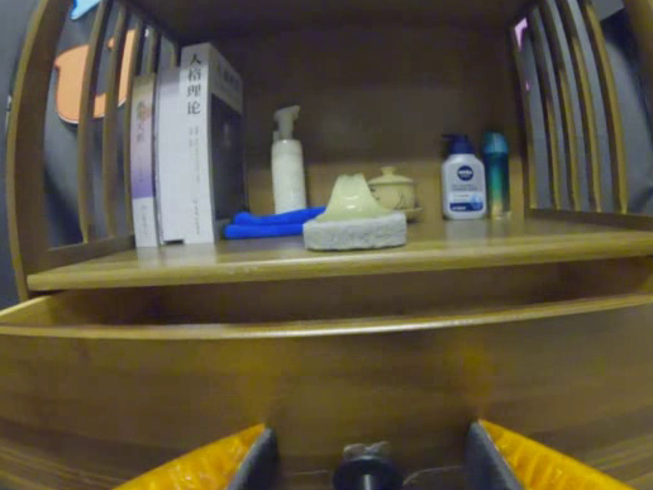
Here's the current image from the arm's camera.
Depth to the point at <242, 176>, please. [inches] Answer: 22.4 inches
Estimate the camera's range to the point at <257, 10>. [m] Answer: 0.484 meters
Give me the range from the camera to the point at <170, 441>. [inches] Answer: 5.7 inches
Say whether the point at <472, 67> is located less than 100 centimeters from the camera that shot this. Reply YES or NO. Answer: YES
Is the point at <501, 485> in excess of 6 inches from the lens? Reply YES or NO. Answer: NO
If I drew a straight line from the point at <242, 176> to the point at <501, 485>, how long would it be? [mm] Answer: 545 millimeters
